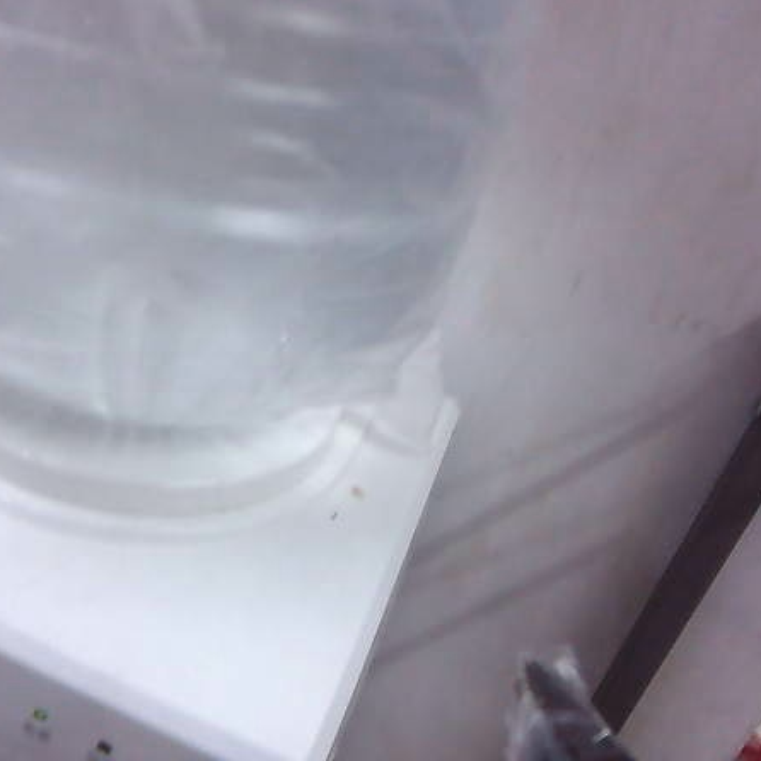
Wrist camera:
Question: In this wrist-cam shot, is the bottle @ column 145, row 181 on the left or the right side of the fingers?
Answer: Left

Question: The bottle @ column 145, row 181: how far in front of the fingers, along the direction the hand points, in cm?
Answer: 14.2 centimeters

